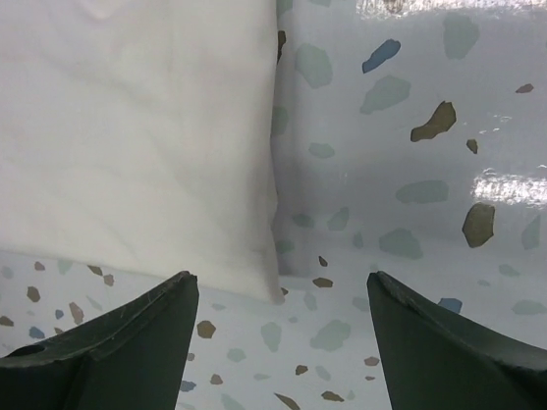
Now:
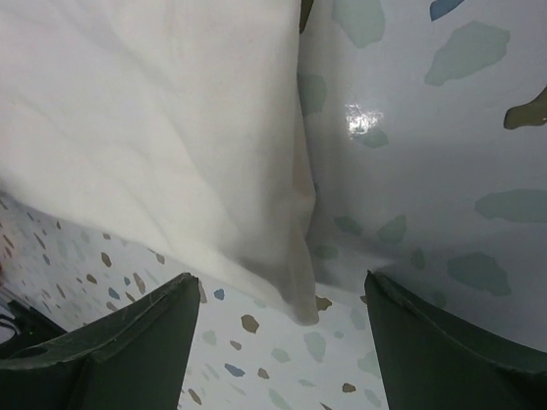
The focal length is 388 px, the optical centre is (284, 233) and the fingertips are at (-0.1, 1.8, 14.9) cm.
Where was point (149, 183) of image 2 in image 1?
[117, 202]
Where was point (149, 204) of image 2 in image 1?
[114, 221]
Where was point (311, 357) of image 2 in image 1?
[267, 348]
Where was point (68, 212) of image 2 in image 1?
[6, 241]
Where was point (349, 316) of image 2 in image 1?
[303, 300]
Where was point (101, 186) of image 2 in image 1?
[52, 211]
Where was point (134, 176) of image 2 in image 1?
[97, 196]
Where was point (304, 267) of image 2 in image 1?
[273, 260]
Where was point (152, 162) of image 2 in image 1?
[125, 180]
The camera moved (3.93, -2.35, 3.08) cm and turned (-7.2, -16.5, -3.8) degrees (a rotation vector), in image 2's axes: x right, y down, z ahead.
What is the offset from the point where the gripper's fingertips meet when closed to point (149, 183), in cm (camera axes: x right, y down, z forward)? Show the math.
Same point in image 1: (117, 202)
Lens distortion: small
Corrected for the turn = (117, 202) rotated by (7.2, 16.5, 3.8) degrees = (240, 149)
Shift in x = 240 - 149 = 91 px
Pixels from centre = 240 - 284 = -44 px
Depth = (focal length * move right - pixels from centre * move ahead) / shift = (388 * 3.93 - (-44) * 3.08) / 91 = (1524.84 - (-135.52)) / 91 = 1660.36 / 91 = 18.2 cm
Right of the camera = (x - centre x) * depth / focal length = (149 - 284) * 18.2 / 388 = -6.3 cm
Down from the camera = (y - centre y) * depth / focal length = (183 - 233) * 18.2 / 388 = -2.3 cm
From the fingertips = (right, down, depth) - fingertips = (-6.3, -2.3, 18.2) - (-0.1, 1.8, 14.9) = (-6.2, -4.1, 3.3) cm
Between the fingers? no
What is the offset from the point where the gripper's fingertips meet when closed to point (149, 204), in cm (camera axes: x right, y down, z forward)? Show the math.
Same point in image 1: (114, 221)
Lens distortion: small
Corrected for the turn = (114, 221) rotated by (7.2, 16.5, 3.8) degrees = (237, 167)
Shift in x = 237 - 149 = 88 px
Pixels from centre = 237 - 284 = -47 px
Depth = (focal length * move right - pixels from centre * move ahead) / shift = (388 * 3.93 - (-47) * 3.08) / 88 = (1524.84 - (-144.76)) / 88 = 1669.6 / 88 = 19.0 cm
Right of the camera = (x - centre x) * depth / focal length = (149 - 284) * 19.0 / 388 = -6.6 cm
Down from the camera = (y - centre y) * depth / focal length = (204 - 233) * 19.0 / 388 = -1.4 cm
From the fingertips = (right, down, depth) - fingertips = (-6.6, -1.4, 19.0) - (-0.1, 1.8, 14.9) = (-6.5, -3.2, 4.1) cm
Between the fingers? no
